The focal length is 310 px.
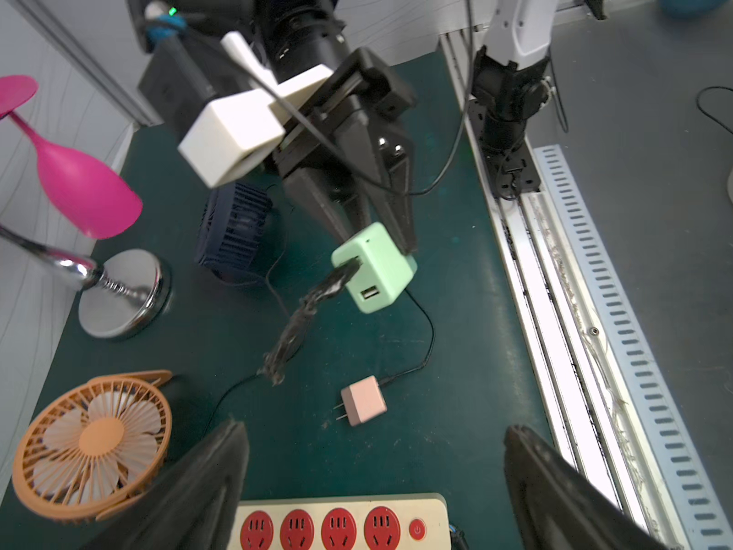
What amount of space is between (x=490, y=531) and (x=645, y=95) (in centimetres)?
63.3

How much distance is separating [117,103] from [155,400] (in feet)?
2.208

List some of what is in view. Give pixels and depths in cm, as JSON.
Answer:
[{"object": "dark blue fan", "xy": [236, 228], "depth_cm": 40.6}, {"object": "mint-green adapter", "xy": [376, 269], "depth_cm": 16.3}, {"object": "orange desk fan", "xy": [93, 448], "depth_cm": 32.7}]

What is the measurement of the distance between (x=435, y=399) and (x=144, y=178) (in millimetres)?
671

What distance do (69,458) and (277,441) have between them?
0.656 ft

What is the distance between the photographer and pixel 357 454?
36.7 cm

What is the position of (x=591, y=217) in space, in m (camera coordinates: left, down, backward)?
(-0.314, -0.076, -0.418)

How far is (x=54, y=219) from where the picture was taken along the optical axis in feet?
1.832

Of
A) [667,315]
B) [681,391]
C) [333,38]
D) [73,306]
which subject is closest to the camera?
[333,38]

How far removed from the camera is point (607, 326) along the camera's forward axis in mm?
363

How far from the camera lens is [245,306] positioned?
0.472m

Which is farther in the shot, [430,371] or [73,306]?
[73,306]

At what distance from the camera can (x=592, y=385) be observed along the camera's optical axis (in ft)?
1.133

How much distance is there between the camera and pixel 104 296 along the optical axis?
501 millimetres

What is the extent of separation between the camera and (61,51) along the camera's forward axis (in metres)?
0.601

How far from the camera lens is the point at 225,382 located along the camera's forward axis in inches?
17.04

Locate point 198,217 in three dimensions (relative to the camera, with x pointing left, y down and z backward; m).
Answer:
(0.301, -0.098, -0.560)

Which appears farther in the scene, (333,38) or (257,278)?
(257,278)
